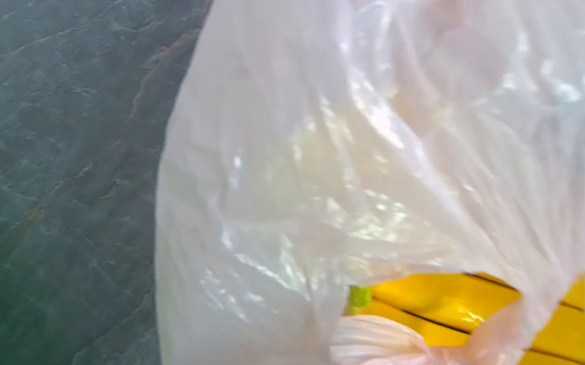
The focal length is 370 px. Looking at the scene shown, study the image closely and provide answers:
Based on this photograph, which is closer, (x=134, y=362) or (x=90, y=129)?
(x=134, y=362)

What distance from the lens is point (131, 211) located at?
11.26 inches

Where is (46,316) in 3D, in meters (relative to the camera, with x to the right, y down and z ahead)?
(-0.159, 0.082, 0.256)

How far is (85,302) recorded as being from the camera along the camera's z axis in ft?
0.855

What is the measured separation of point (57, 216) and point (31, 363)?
90 millimetres

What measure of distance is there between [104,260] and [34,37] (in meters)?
0.206

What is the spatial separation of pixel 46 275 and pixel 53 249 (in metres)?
0.016

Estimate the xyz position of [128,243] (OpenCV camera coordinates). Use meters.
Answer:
(-0.116, 0.041, 0.277)

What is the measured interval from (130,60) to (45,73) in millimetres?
66

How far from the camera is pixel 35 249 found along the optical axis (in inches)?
10.75

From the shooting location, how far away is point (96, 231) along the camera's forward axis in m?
0.279

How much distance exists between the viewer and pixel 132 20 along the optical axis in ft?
1.170

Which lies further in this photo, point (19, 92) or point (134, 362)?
point (19, 92)

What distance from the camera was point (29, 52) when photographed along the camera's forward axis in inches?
13.24

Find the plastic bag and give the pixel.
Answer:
[419, 86]

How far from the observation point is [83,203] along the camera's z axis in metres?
0.287

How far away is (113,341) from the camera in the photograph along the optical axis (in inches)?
9.92
